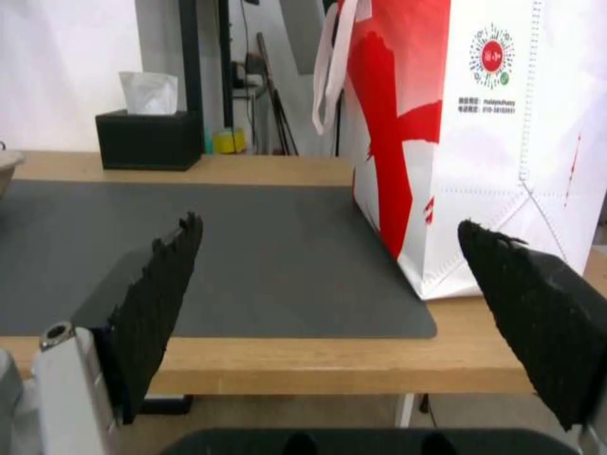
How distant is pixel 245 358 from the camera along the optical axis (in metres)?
0.278

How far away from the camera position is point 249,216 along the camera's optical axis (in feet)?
1.702

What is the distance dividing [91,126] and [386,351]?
0.926 m

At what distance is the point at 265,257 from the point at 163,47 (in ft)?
2.504

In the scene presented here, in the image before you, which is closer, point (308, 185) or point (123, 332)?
point (123, 332)

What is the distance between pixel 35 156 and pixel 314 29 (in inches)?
56.01

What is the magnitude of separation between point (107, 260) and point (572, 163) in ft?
1.797

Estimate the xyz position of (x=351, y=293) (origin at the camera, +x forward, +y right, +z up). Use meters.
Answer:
(0.354, 0.054, -0.057)

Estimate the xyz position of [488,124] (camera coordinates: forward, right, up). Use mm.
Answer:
(303, 182, 77)

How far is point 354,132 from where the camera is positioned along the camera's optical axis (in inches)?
16.27

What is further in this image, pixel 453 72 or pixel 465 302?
pixel 465 302

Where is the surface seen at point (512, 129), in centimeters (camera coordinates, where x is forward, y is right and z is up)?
(30.4, 20.8, 7.4)

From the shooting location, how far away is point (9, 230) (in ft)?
1.506

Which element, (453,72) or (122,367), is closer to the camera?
(122,367)

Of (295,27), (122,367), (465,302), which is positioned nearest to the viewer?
(122,367)

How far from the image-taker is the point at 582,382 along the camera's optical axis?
2.86 inches

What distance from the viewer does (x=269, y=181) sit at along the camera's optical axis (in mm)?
671

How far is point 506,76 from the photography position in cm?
29.7

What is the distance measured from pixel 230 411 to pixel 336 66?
112.2 centimetres

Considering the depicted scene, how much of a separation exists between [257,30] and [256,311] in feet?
9.156

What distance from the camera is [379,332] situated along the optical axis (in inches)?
12.06

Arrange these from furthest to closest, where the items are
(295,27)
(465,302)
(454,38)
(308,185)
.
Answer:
(295,27) → (308,185) → (465,302) → (454,38)

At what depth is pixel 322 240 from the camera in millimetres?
457
